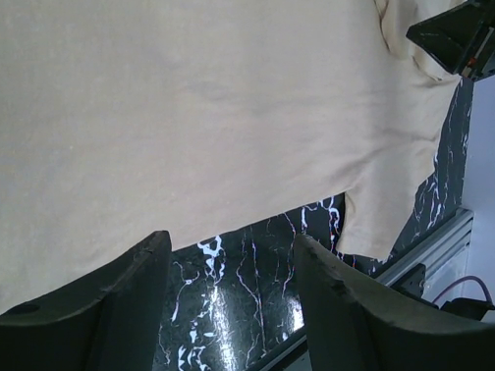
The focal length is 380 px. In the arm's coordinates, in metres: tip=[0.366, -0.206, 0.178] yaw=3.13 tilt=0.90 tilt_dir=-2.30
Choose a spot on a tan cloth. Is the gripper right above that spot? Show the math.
Tan cloth: at (109, 102)
Going straight down, the gripper lands at: (87, 175)
Error right in the picture: about 0.018 m
Error up in the picture: about 0.050 m
Picture right, in the arm's axes = (cos(yaw), sin(yaw)) = (cos(3.13), sin(3.13)) = (-1.000, 0.012)
Picture up, in the arm's axes = (-sin(yaw), cos(yaw)) = (-0.012, -1.000)
Move = error right * picture right + error up * picture up = 0.018 * (-1.000, 0.012) + 0.050 * (-0.012, -1.000) = (-0.019, -0.050) m
New position = tip + move = (0.366, -0.206) + (-0.019, -0.050) = (0.347, -0.256) m
Length of the move = sqrt((-0.019)^2 + (-0.050)^2) = 0.053 m
Lined up (within 0.02 m)? 0.053 >= 0.02, so no
